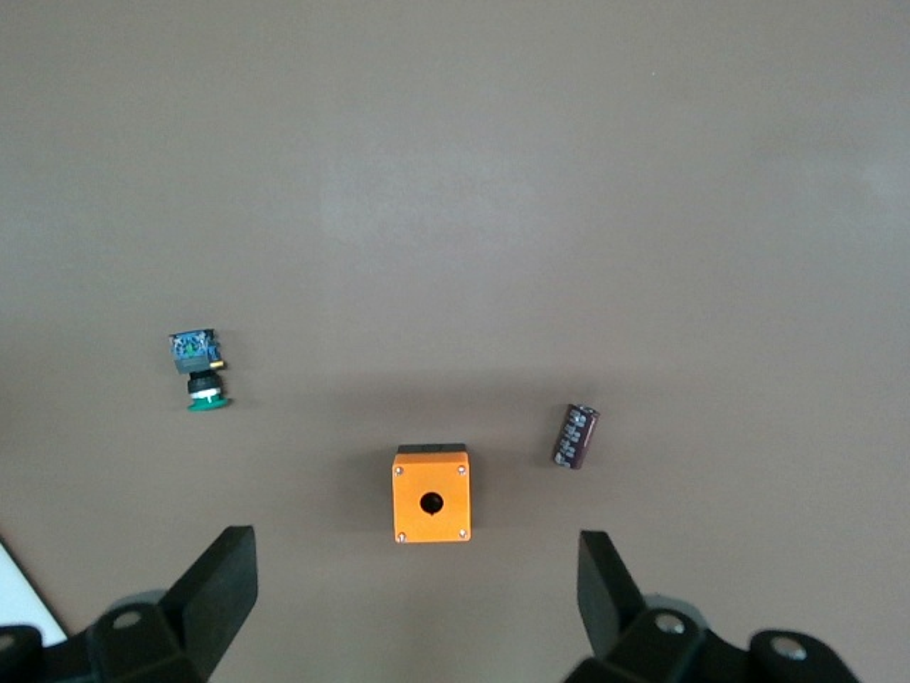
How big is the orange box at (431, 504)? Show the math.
Physical size ≈ 9.2 cm
Opposite edges: (430, 444), (432, 541)
Apparent size = √((432 − 430)² + (541 − 444)²) = 97 px
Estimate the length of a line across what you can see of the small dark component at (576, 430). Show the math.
Physical size ≈ 6.3 cm
Opposite edges: (565, 466), (585, 406)
Apparent size = √((585 − 565)² + (466 − 406)²) = 63 px
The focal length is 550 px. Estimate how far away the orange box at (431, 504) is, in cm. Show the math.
Distance from the camera = focal length × physical size ÷ apparent size = 550 × 9.2 ÷ 97 = 52.2 cm
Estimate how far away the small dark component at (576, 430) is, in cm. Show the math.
Distance from the camera = focal length × physical size ÷ apparent size = 550 × 6.3 ÷ 63 = 55.0 cm
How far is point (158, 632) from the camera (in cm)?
10.7
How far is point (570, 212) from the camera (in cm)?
54.7
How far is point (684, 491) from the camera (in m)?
0.586
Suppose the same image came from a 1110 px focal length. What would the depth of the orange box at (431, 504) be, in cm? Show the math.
Distance from the camera = focal length × physical size ÷ apparent size = 1110 × 9.2 ÷ 97 = 105.3 cm
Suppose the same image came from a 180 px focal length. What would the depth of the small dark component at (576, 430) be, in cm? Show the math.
Distance from the camera = focal length × physical size ÷ apparent size = 180 × 6.3 ÷ 63 = 18.0 cm
